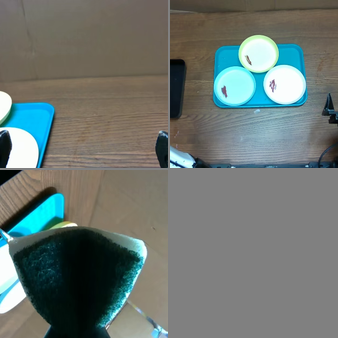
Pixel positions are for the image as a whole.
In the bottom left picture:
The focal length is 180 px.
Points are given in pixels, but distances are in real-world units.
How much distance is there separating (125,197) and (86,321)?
54.0cm

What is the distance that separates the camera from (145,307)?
104.3 centimetres

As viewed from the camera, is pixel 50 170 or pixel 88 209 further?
pixel 88 209

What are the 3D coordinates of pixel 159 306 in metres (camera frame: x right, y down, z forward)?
(0.377, 0.260, 0.908)

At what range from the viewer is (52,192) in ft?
1.219

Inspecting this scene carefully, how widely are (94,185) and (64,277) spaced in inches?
20.40

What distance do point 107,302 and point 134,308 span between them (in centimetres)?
128.4

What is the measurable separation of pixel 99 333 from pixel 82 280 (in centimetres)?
2.3

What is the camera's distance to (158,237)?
1.908 feet

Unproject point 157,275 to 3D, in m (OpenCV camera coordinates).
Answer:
(0.297, 0.085, 0.732)

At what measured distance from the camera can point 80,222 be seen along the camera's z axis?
0.694 metres

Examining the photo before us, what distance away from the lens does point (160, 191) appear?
0.465 metres

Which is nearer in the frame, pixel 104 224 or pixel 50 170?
pixel 50 170

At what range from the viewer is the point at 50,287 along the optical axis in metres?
0.074

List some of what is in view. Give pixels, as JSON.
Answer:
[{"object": "green scouring sponge", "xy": [78, 279]}]

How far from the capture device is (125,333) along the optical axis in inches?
48.84

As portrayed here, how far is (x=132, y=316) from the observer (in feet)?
4.139
